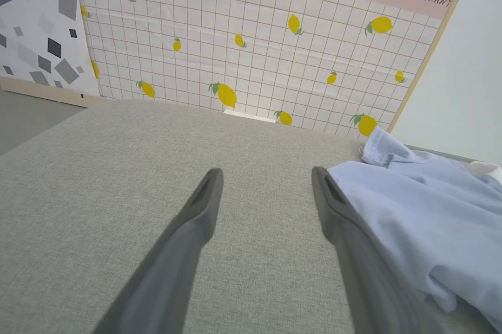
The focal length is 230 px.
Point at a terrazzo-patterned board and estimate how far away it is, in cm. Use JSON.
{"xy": [308, 63], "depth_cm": 83.2}
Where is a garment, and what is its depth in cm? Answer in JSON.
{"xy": [463, 232], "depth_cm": 23.3}
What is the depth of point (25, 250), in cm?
17.3
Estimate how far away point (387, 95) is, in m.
0.857
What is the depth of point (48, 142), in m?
0.302
